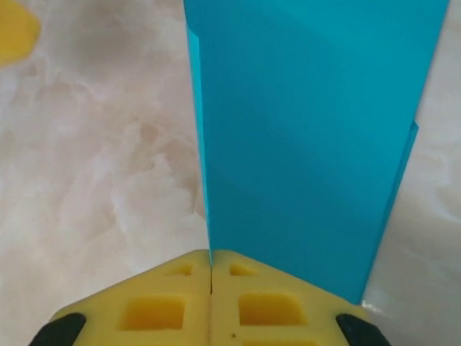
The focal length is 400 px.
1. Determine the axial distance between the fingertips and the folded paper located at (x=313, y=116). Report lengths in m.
0.057 meters
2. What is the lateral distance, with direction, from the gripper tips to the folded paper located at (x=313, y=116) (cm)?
right by 3.5 centimeters
